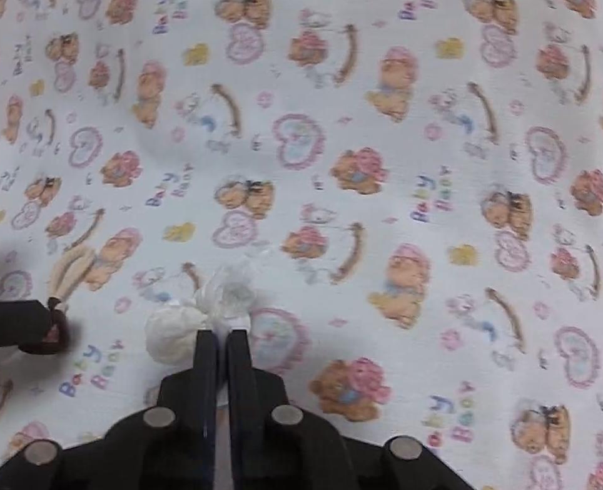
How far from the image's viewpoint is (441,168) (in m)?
0.224

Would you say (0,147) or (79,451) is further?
(0,147)

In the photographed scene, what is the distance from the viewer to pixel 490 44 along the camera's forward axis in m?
0.201

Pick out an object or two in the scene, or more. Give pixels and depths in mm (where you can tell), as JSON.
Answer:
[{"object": "crumpled white tissue", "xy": [198, 314], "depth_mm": 144}, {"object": "hair tie", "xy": [54, 330]}]

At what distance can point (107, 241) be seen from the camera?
0.711 ft

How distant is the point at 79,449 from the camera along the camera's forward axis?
6.3 centimetres

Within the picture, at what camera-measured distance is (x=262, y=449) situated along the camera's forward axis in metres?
0.073

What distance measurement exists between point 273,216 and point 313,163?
43 mm

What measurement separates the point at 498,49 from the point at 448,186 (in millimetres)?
99

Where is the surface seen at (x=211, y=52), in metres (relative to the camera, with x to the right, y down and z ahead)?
(-0.055, -0.129, 0.228)

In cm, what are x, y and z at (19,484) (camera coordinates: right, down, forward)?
(-4.8, 4.5, 4.5)

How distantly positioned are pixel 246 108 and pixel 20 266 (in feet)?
0.609

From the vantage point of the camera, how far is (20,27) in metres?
0.237

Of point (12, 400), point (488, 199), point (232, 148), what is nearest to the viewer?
point (12, 400)

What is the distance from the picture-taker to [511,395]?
0.497ft

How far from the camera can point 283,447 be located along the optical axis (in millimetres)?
75

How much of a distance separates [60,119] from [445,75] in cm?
29.7

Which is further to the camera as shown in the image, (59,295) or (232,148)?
(232,148)
